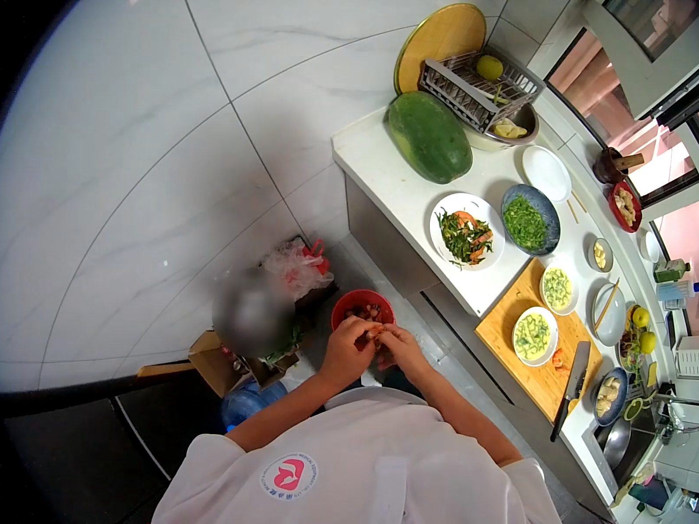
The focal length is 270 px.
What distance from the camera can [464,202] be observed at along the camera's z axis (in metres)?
0.634

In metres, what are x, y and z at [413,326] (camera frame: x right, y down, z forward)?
(0.361, 0.368, 1.477)

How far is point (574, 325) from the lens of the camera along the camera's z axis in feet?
1.822

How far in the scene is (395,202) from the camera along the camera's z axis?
657 millimetres

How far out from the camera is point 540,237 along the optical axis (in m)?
0.583

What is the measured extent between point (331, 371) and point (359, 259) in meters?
1.182

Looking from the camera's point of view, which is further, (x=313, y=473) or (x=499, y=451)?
(x=499, y=451)

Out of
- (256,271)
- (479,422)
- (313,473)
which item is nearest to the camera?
(313,473)

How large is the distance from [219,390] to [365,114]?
4.357 ft

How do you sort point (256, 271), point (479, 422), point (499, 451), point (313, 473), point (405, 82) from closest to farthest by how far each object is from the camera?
point (313, 473), point (499, 451), point (479, 422), point (405, 82), point (256, 271)

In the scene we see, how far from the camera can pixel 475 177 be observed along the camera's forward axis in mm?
673

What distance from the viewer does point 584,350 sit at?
54.7 cm

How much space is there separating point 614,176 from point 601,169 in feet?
0.165

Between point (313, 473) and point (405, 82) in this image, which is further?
point (405, 82)

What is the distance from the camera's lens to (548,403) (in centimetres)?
50.8

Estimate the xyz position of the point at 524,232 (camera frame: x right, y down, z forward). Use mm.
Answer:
(450, -82, 587)

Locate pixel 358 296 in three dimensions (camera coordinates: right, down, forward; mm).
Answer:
(45, 170, 1321)

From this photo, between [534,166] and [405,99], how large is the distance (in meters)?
0.439

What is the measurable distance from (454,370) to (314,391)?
1302 mm

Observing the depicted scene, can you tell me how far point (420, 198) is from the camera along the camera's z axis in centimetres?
66.4

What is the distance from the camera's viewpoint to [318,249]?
39.79 inches

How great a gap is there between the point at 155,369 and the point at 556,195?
4.901ft
